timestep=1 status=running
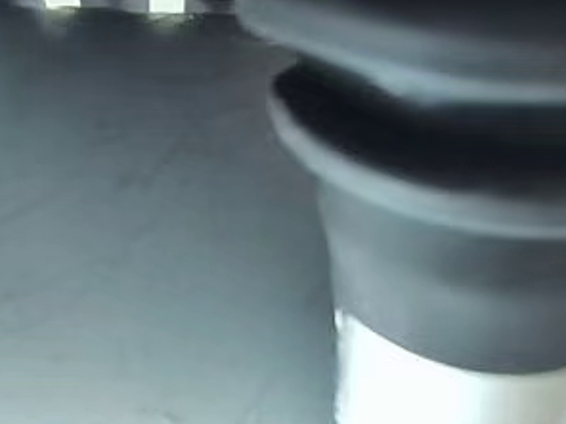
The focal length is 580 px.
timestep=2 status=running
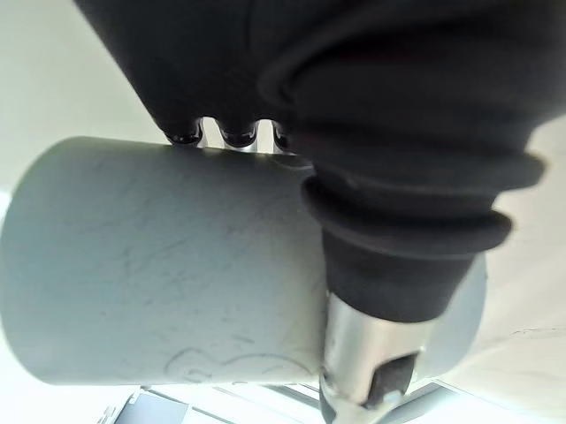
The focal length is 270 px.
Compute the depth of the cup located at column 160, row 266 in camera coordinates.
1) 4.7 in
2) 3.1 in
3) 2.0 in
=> 2
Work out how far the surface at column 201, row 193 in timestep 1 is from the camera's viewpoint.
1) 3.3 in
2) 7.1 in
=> 1
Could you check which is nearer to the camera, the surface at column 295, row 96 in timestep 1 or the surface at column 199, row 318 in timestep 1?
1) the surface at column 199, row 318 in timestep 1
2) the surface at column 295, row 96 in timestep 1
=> 2
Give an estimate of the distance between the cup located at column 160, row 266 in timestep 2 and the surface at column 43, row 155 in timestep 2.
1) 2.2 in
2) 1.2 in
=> 1
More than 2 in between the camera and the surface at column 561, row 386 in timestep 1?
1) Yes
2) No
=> 1
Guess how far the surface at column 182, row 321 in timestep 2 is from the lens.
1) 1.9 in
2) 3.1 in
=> 2
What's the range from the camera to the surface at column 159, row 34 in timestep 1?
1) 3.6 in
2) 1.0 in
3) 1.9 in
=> 1
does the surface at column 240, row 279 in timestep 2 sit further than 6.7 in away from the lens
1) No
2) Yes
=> 1
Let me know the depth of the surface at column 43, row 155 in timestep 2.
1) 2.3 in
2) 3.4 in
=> 2
